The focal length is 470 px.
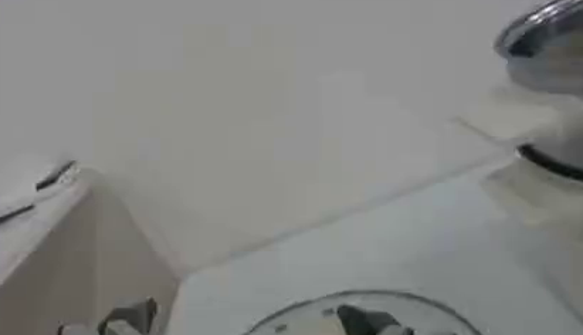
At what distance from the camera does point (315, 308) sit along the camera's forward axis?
0.518 meters

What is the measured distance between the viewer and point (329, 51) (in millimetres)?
649

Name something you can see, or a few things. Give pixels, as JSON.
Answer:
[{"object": "cover", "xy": [399, 317]}]

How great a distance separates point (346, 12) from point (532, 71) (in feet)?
1.196

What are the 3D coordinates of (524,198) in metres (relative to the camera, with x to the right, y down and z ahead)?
(0.155, 0.021, 0.339)

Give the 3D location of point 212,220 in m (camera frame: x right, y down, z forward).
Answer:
(-0.123, 0.082, 0.711)

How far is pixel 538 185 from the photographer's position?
0.337 meters

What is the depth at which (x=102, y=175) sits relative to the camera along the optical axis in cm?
67.8

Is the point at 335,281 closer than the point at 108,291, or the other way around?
the point at 335,281

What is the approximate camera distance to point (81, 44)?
622mm

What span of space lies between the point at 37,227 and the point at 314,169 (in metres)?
0.383

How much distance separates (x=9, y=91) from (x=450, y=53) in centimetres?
61.4

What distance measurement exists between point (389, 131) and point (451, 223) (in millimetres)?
162

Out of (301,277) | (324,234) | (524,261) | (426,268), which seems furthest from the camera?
(324,234)

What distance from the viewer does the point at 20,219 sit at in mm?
538

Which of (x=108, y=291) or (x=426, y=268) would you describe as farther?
(x=108, y=291)

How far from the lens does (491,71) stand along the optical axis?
2.207 ft

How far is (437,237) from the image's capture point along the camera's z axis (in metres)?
0.572
